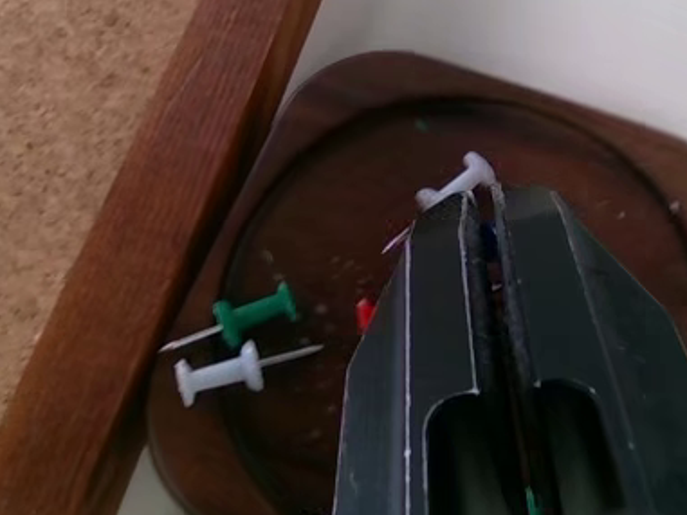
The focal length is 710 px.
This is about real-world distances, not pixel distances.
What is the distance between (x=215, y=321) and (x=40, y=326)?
29 millimetres

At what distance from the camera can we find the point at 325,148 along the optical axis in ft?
0.430

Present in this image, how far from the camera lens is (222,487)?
0.118m

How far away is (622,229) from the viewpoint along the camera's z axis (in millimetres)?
124

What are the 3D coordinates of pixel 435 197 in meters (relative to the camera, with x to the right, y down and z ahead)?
(0.015, -0.010, 0.117)

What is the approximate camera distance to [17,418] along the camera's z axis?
120 mm

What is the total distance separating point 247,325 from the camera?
0.122 metres

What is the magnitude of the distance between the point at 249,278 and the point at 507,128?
0.174 ft

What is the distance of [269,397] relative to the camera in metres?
0.121

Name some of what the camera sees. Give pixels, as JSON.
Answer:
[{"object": "blue pushpin", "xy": [487, 245]}]

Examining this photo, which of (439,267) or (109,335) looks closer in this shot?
(439,267)

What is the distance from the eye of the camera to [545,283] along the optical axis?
71 mm

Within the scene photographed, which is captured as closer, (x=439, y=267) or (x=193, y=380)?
(x=439, y=267)

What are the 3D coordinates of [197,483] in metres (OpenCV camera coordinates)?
(-0.023, 0.036, 0.118)

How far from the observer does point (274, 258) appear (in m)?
0.127

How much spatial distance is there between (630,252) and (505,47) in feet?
0.166

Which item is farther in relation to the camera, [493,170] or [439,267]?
[493,170]

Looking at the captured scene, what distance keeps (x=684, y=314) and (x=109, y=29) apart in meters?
0.121
